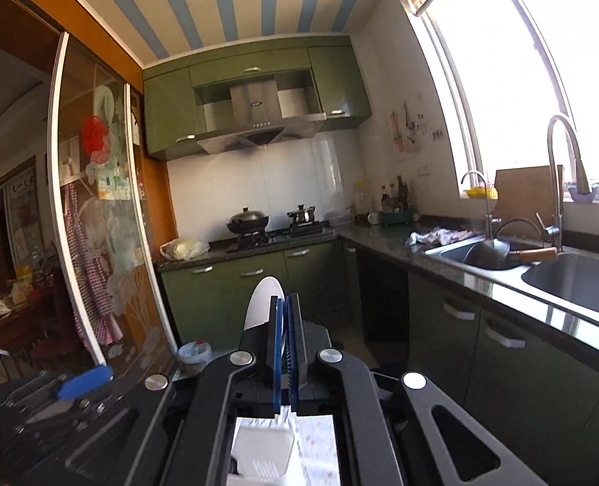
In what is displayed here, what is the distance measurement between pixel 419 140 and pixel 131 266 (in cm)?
195.7

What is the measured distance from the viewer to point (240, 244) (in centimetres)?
195.1

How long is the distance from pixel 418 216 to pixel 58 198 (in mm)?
2054

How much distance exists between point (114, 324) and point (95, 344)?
23.6 cm

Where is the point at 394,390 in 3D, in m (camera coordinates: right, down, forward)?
(0.030, 0.045, 0.070)

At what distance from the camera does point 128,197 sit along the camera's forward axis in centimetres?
144.9

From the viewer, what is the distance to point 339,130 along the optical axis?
2.280 m

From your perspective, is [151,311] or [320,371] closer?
[320,371]

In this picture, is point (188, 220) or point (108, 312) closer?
point (108, 312)

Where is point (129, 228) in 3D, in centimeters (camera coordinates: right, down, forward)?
(-104.5, -8.8, 142.5)

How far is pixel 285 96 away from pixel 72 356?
106.37 inches

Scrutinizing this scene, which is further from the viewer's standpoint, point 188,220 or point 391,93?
point 188,220

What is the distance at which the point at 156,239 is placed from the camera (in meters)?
1.813

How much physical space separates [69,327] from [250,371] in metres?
1.831

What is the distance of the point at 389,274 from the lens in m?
1.119

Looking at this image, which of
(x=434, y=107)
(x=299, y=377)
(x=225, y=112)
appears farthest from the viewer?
(x=225, y=112)

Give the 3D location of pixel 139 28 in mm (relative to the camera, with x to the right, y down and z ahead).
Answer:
(-1022, -1434, 1107)

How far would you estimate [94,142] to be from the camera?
3.487 feet

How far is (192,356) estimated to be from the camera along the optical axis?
1.605 m

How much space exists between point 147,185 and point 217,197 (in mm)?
643

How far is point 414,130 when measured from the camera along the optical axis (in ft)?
5.044

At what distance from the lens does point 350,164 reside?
2.355m

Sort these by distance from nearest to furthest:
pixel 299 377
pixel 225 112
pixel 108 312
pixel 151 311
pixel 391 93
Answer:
1. pixel 299 377
2. pixel 108 312
3. pixel 151 311
4. pixel 391 93
5. pixel 225 112
